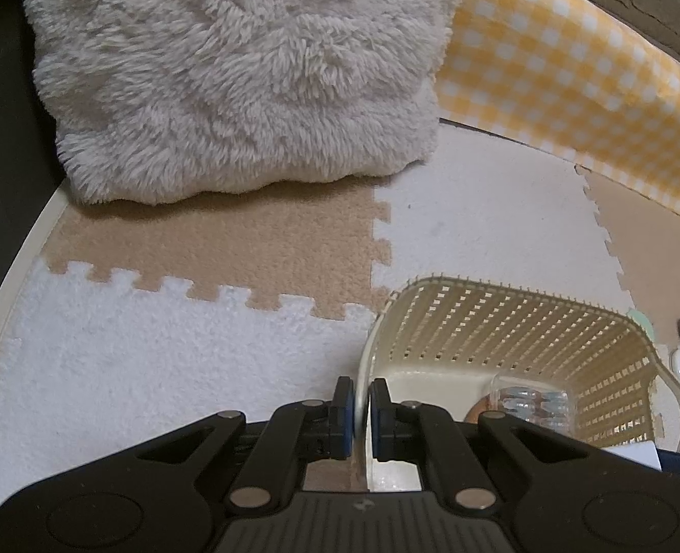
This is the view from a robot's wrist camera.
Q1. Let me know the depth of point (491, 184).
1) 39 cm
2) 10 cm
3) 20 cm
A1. 1)

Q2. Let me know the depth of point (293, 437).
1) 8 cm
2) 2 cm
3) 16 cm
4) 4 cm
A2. 1)

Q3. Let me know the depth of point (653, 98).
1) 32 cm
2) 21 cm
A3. 1)

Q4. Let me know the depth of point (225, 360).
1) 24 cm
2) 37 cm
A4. 1)

